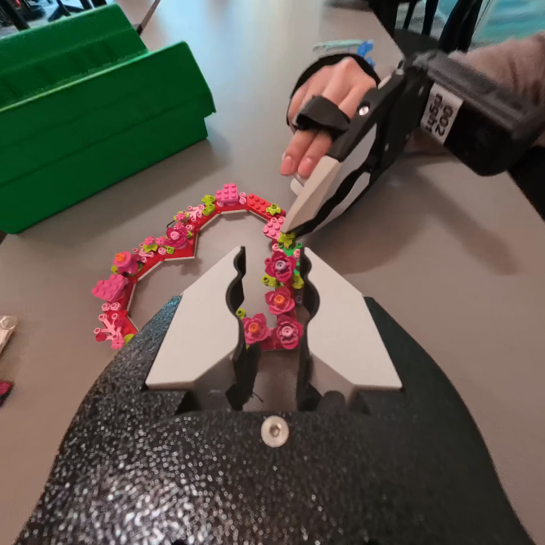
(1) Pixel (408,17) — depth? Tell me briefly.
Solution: 44.9 inches or so.
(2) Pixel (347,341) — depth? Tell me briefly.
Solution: 3.0 inches or so.
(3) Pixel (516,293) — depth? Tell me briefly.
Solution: 7.4 inches or so.
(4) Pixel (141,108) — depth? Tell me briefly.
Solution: 9.8 inches or so.
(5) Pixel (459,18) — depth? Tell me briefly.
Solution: 21.3 inches or so.
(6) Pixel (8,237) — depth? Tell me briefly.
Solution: 10.3 inches or so.
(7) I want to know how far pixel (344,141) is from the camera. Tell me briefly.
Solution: Maybe 6.4 inches.
